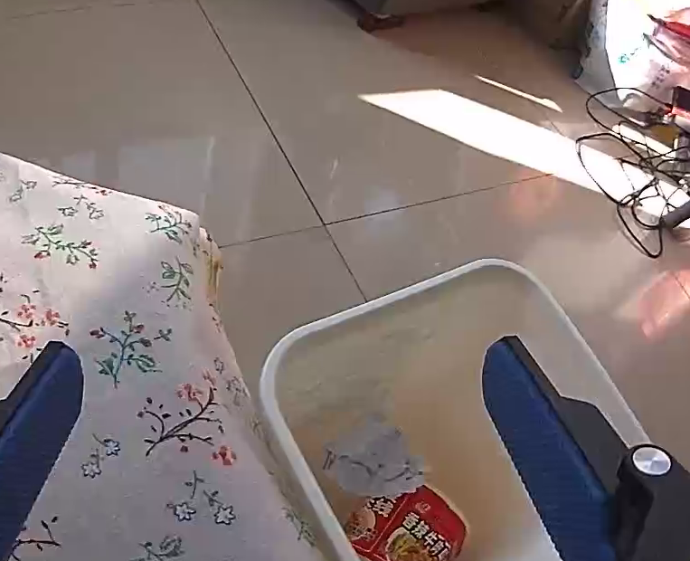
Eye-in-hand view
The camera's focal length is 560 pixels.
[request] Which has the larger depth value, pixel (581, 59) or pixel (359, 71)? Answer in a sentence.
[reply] Of pixel (581, 59) and pixel (359, 71), the one sitting further away is pixel (581, 59).
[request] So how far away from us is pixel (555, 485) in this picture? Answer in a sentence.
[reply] The camera sees pixel (555, 485) at a depth of 85 millimeters.
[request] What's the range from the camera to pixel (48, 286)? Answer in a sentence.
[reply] Seen from the camera, pixel (48, 286) lies at a depth of 282 millimeters.
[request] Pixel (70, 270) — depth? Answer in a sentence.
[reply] Along the camera's viewing axis, pixel (70, 270) is 292 millimeters out.
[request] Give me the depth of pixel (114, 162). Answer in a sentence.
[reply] The camera depth at pixel (114, 162) is 691 millimeters.
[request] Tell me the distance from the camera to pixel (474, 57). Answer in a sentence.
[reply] The range from the camera to pixel (474, 57) is 1126 millimeters.
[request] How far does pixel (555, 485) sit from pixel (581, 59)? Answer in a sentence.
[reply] Going straight from pixel (581, 59) to pixel (555, 485) covers 1367 millimeters.
